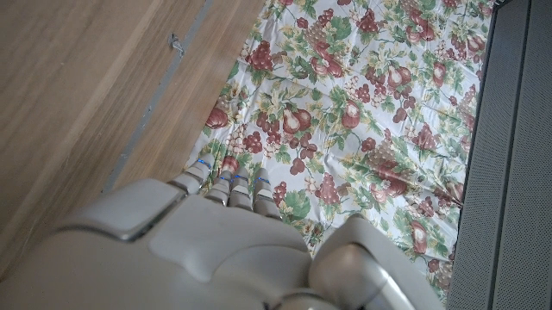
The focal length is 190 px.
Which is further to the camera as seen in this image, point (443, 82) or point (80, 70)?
point (443, 82)

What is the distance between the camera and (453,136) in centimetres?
67.8

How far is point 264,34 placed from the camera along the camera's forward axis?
22.64 inches

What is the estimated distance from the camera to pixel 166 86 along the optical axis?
26.3 centimetres

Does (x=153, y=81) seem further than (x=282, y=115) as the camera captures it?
No

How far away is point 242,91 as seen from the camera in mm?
558

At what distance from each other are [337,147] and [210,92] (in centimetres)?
39.6

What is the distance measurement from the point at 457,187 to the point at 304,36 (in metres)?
0.693

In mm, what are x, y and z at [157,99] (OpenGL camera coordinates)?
(-152, 74, -254)

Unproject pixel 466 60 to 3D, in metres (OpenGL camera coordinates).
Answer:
(0.750, 0.354, -0.740)

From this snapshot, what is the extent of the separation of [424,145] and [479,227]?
73.4cm

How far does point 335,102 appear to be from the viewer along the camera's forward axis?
576 millimetres

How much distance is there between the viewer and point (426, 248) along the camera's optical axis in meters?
0.585

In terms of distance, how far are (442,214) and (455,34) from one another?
654 millimetres

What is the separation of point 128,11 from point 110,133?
0.354ft

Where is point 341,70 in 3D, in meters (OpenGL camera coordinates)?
(0.229, 0.276, -0.636)

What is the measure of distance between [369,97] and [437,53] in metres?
0.346

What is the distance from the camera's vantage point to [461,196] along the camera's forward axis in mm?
644

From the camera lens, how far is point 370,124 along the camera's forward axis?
59.0 centimetres

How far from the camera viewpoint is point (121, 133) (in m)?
0.214

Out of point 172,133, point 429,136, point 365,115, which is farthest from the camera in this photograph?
point 429,136

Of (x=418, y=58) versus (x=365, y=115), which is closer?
(x=365, y=115)

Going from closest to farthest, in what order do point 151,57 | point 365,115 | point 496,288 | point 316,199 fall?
1. point 151,57
2. point 316,199
3. point 365,115
4. point 496,288
